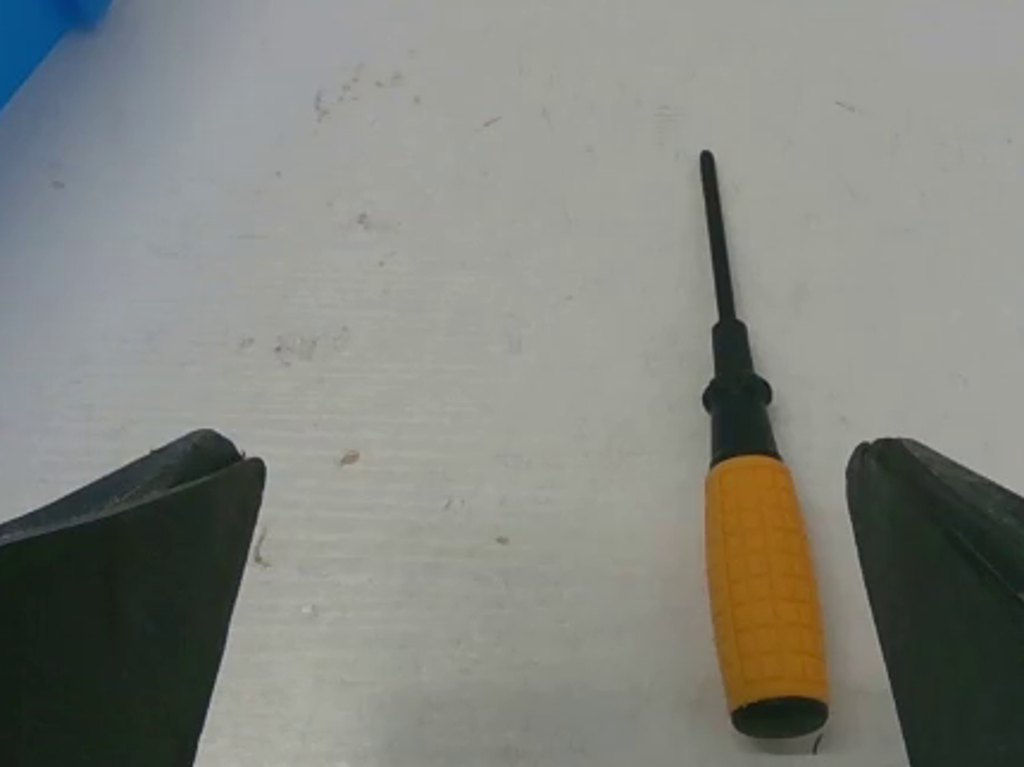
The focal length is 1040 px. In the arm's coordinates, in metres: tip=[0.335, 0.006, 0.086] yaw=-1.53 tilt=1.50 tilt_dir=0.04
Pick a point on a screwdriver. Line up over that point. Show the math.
Screwdriver: at (758, 572)
Going straight down, the gripper lands at: (567, 652)
Error right in the image ≈ 0.038 m
Error up in the image ≈ 0.008 m
Image right, in the arm's axes = (cos(yaw), sin(yaw)) = (cos(-1.53), sin(-1.53)) = (0.041, -0.999)
Image up, in the arm's axes = (-sin(yaw), cos(yaw)) = (0.999, 0.041)
Move = error right * image right + error up * image up = 0.038 * (0.041, -0.999) + 0.008 * (0.999, 0.041) = (0.010, -0.038) m
Target = tip + move = (0.335, 0.006) + (0.010, -0.038) = (0.345, -0.032) m
Distance to move = sqrt(0.010^2 + (-0.038)^2) = 0.039 m
Lined up to begin with (within 0.02 m)? 0.039 >= 0.02, so no
